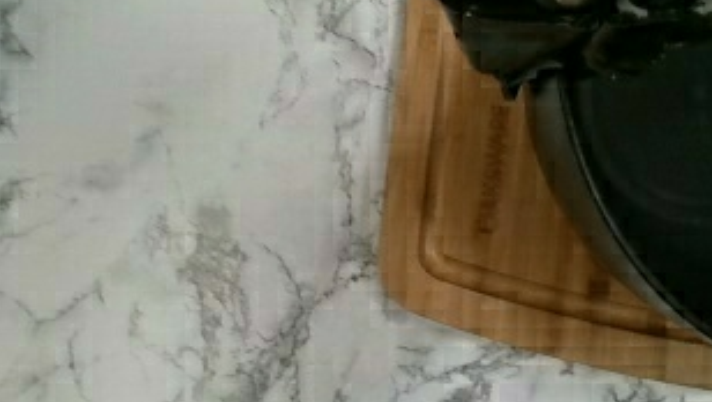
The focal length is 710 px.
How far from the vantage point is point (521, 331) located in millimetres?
252

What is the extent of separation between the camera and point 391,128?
0.270 m

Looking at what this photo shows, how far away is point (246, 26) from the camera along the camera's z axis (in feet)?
1.014

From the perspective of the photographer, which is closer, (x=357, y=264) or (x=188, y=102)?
(x=357, y=264)

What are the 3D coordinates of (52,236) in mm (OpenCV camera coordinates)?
(-128, 15, 312)

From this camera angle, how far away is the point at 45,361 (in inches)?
12.01

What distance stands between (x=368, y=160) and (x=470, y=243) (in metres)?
0.058

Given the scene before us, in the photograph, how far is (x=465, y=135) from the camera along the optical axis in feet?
0.871

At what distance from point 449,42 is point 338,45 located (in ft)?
0.169

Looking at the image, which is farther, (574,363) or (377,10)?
(377,10)

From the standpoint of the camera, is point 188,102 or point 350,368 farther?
point 188,102

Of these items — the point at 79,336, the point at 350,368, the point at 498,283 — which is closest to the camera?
the point at 498,283

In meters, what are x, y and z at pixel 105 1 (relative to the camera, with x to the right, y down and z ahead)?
(-0.109, -0.087, 0.323)

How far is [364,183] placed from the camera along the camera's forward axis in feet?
0.952

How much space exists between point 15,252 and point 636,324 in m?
0.253

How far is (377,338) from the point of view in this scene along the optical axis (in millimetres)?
281

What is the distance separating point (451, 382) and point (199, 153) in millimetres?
140

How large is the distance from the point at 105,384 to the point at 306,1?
0.179 meters

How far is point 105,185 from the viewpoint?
31.1 cm

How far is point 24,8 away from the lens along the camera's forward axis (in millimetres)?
330

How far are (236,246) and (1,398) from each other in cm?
11.7

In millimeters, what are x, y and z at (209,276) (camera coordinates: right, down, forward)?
(-60, 31, 297)

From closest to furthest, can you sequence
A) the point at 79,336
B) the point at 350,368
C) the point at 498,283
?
the point at 498,283
the point at 350,368
the point at 79,336
